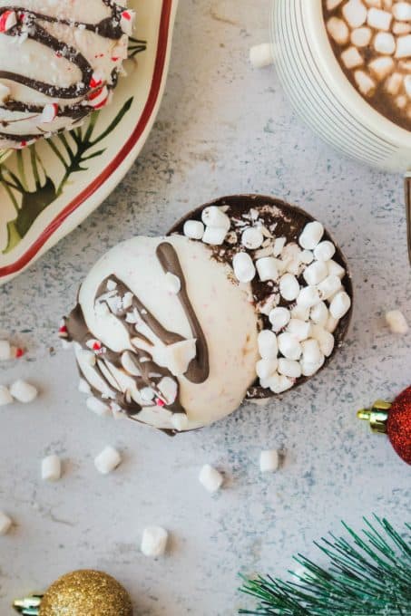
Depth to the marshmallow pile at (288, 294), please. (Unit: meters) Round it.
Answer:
In this image, the depth of the marshmallow pile at (288, 294) is roughly 0.41 m.
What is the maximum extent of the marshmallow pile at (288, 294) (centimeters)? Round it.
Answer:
Along its longest axis, the marshmallow pile at (288, 294) measures 6 cm.
